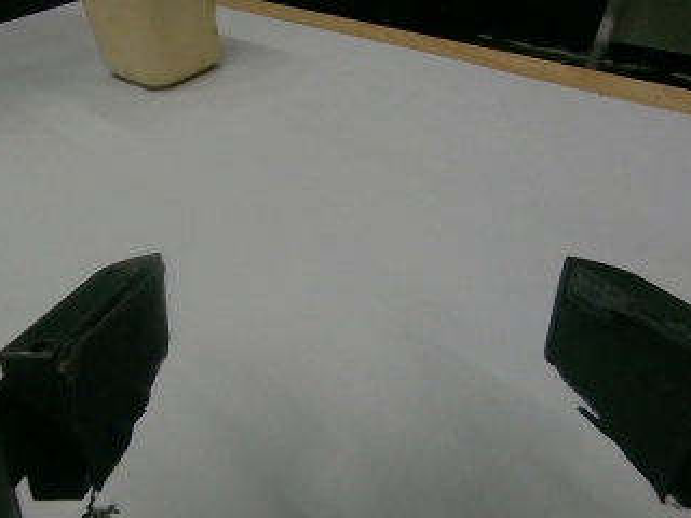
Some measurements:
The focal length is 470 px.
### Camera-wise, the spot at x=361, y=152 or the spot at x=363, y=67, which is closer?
the spot at x=361, y=152

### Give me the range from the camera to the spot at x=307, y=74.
391 millimetres

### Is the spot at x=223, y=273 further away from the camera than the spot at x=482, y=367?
yep

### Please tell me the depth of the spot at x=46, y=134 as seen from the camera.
319 millimetres

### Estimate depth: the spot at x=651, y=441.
73 millimetres

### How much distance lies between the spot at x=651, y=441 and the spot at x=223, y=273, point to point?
184 millimetres

